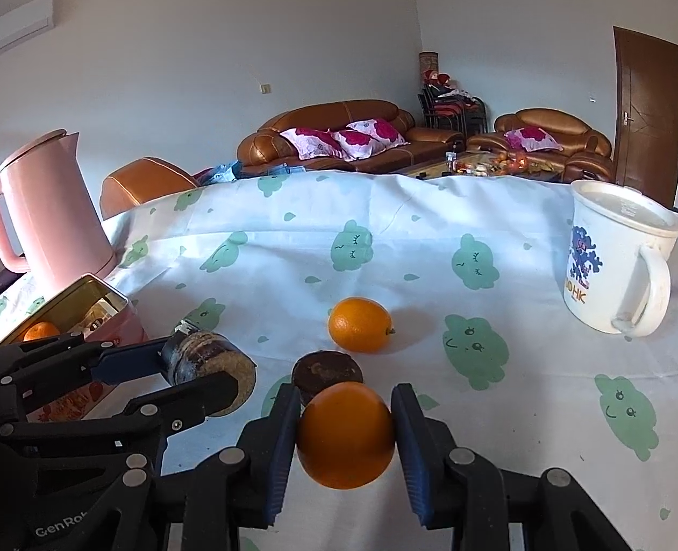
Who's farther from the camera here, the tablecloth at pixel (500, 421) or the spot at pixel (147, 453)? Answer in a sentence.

The more distant is the tablecloth at pixel (500, 421).

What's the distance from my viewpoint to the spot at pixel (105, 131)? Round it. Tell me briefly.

179 centimeters or so.

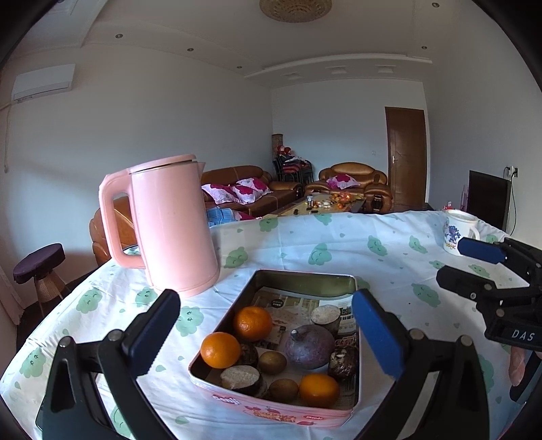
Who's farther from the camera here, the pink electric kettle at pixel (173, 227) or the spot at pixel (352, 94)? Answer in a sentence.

The more distant is the spot at pixel (352, 94).

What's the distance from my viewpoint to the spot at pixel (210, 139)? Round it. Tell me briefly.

299 centimeters or so.

